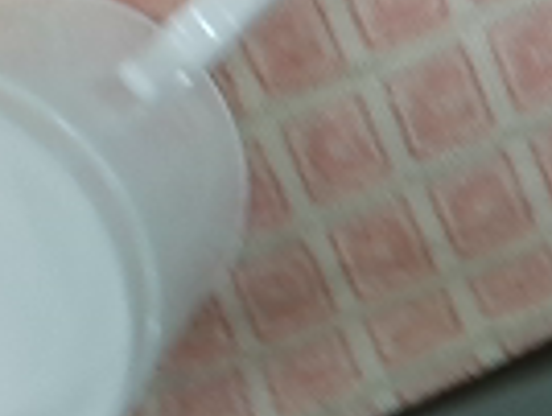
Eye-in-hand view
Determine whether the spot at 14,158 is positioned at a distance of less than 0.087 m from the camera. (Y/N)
N.
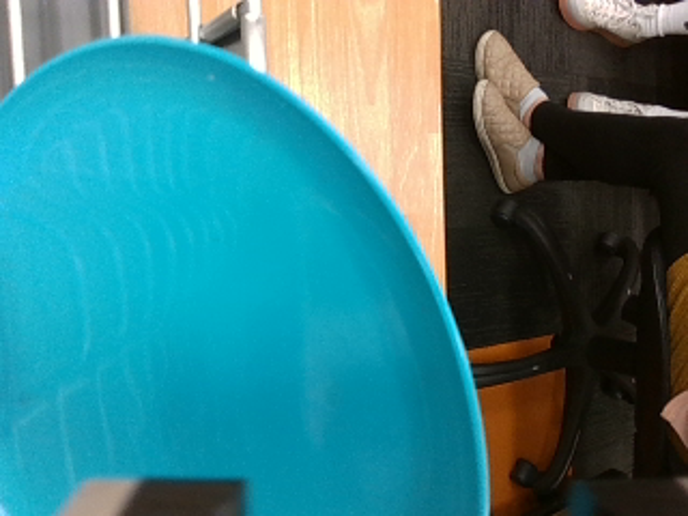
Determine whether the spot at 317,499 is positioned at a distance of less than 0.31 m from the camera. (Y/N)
Y.
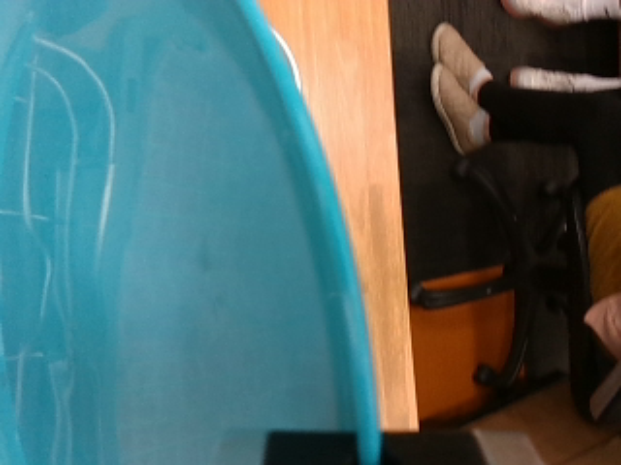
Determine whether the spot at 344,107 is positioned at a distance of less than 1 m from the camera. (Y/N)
Y.
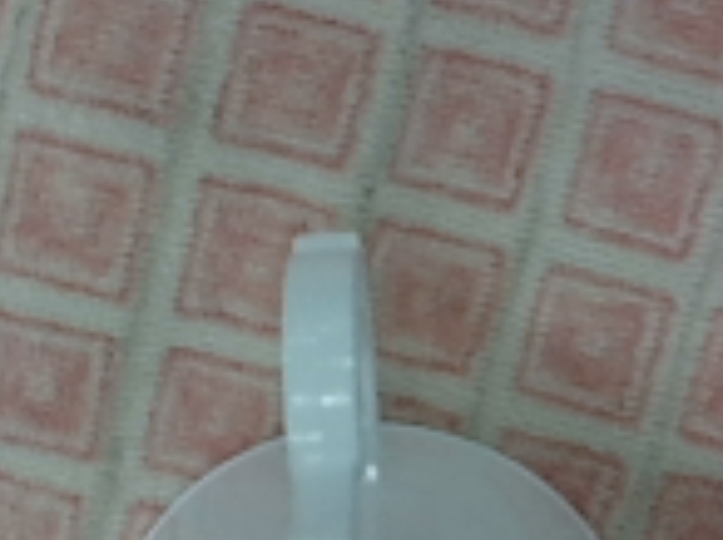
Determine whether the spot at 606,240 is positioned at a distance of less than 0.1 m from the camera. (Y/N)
N.
